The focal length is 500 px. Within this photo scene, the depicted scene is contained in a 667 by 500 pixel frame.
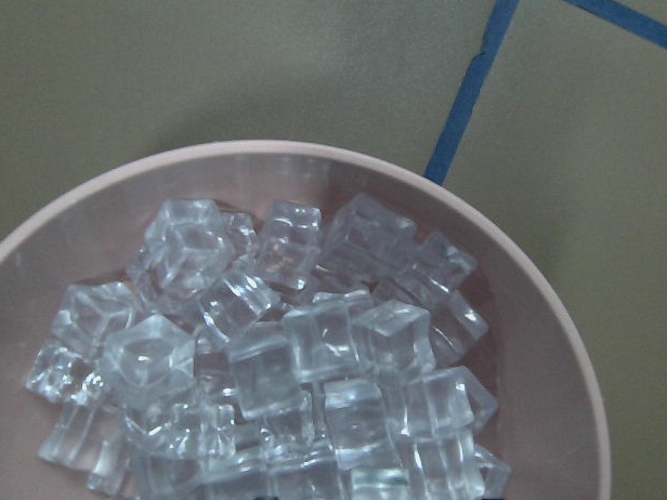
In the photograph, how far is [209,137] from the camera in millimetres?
230

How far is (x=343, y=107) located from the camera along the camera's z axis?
0.23 metres

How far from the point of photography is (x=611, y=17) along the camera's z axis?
0.779 ft

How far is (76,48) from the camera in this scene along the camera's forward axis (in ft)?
0.74

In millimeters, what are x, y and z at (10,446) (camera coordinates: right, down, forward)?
(-112, 68, 173)

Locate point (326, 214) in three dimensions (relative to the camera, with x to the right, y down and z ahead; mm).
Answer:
(-3, -13, 181)

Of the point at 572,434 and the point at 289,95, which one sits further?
the point at 289,95

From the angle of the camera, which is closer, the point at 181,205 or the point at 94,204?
the point at 94,204

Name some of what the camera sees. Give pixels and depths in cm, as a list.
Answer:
- pink bowl (86, 241): 15.8 cm

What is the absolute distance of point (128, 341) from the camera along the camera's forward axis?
178mm

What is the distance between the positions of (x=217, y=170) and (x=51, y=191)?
124mm

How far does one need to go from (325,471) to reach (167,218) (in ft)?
0.34

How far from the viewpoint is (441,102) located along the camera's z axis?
235 millimetres

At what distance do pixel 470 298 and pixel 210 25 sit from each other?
0.544 ft

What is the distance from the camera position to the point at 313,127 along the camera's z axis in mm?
232

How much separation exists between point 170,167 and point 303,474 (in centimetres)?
11.3

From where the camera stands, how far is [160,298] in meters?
0.18
